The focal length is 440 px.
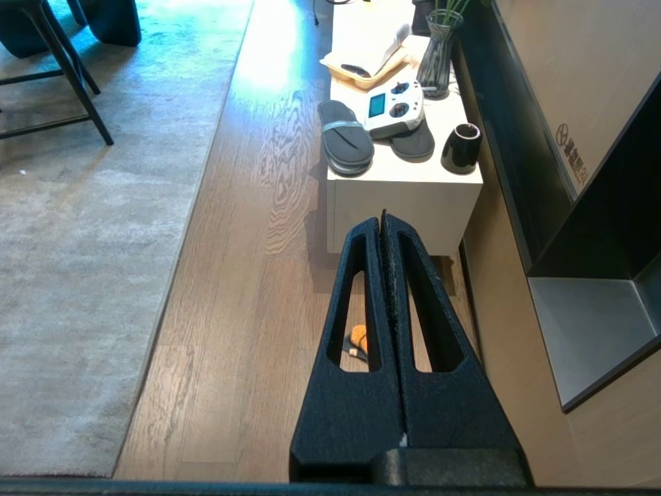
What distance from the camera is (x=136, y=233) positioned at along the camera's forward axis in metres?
1.474

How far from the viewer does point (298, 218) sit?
1.532 m

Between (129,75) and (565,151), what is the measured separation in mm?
1923

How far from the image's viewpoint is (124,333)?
49.47 inches

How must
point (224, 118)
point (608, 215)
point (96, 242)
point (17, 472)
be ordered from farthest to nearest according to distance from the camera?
1. point (224, 118)
2. point (96, 242)
3. point (17, 472)
4. point (608, 215)

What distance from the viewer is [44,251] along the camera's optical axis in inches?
56.10

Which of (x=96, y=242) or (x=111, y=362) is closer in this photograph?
(x=111, y=362)

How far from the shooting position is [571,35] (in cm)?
80.1

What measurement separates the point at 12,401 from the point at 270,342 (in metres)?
0.661

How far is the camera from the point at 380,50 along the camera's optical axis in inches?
51.64

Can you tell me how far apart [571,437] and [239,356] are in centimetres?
81.9

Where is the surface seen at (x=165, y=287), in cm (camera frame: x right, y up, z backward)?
(-50.0, -11.9, -134.8)

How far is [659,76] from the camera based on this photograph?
0.597m

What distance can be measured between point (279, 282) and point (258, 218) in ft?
0.898

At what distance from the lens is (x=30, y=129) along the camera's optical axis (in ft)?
5.298

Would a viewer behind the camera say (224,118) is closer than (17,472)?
No

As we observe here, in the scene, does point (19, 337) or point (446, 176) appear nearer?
point (446, 176)

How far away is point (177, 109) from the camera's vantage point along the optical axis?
1885mm

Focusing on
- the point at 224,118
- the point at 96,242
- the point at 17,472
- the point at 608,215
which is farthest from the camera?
the point at 224,118

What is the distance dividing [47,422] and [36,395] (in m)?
0.088

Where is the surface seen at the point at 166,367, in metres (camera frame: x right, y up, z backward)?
(-0.442, -0.321, -1.201)

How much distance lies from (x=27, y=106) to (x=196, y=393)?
1.513 metres

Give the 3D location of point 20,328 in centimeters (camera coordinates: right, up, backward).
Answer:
(-87.6, -22.6, -126.0)
